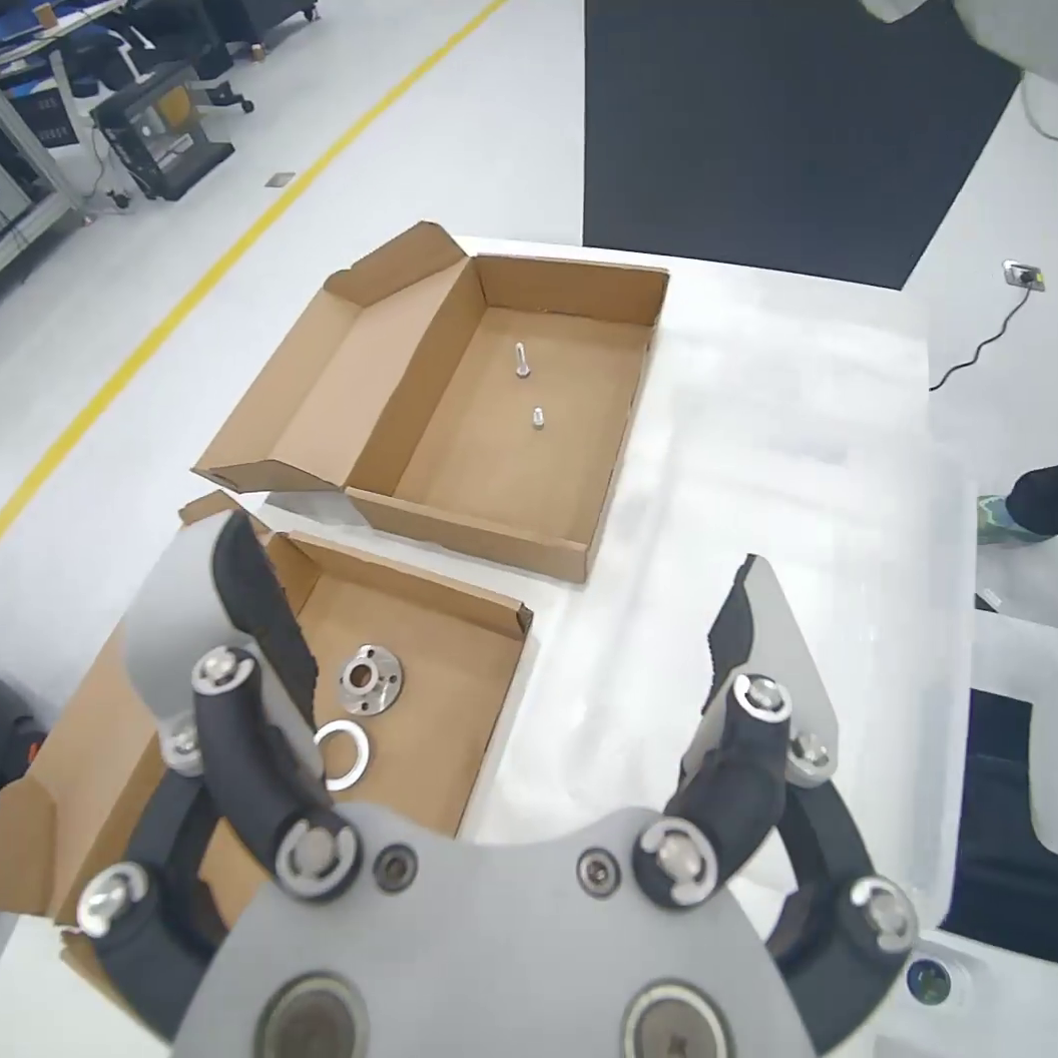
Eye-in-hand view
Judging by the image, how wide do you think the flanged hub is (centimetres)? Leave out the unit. 5.6
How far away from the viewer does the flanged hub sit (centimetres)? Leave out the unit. 38.6
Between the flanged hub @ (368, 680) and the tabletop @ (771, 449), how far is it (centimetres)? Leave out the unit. 41.2
